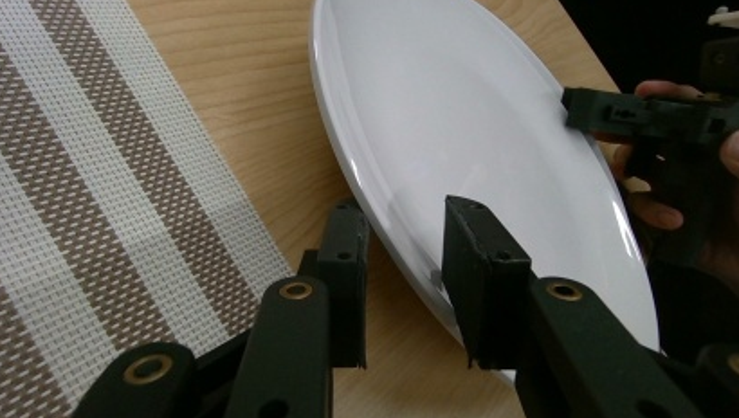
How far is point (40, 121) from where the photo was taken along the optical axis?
0.099 m

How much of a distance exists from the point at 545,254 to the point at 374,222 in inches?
4.86

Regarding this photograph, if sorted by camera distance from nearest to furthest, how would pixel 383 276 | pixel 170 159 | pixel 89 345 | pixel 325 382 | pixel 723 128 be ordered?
1. pixel 325 382
2. pixel 89 345
3. pixel 170 159
4. pixel 383 276
5. pixel 723 128

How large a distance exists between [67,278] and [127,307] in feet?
0.046

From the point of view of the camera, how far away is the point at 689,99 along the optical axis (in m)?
0.236

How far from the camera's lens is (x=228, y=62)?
14.1cm

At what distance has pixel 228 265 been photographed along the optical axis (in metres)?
0.112

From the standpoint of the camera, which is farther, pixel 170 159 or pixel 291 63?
pixel 291 63

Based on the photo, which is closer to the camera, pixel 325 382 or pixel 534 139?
pixel 325 382

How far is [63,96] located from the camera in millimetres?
104

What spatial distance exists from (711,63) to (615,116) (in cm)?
7.9

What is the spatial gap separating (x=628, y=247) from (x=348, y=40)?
0.178m

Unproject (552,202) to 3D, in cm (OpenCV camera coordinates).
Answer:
(9.8, -0.3, 20.9)

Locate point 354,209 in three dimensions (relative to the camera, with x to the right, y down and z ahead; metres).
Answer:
(-0.004, 0.000, 0.097)

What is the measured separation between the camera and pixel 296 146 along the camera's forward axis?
144 mm

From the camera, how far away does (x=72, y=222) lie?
0.309ft

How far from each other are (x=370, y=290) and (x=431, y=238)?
0.095 ft

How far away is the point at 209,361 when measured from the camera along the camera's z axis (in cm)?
6.4

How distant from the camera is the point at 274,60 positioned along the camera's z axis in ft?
0.508

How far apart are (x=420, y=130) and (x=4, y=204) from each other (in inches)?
5.42

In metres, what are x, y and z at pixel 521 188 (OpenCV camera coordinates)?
(0.078, -0.011, 0.200)

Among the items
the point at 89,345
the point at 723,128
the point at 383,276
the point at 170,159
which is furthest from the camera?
the point at 723,128
